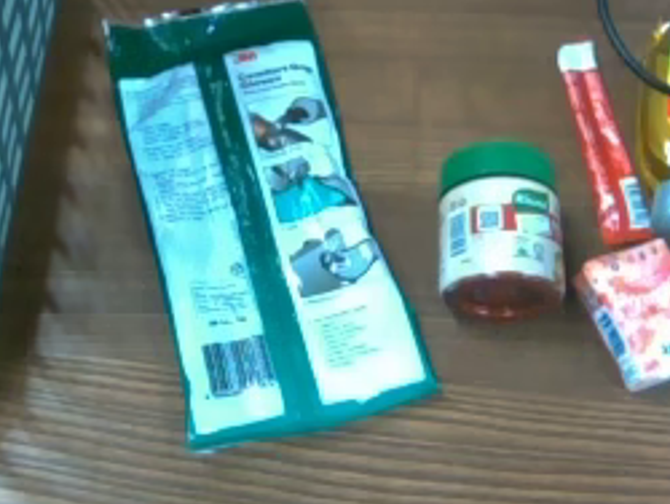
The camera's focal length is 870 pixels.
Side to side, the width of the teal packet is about 12.3 cm.
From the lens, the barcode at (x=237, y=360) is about 47.4 cm away.
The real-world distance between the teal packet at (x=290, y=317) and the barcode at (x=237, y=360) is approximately 3.9 cm.
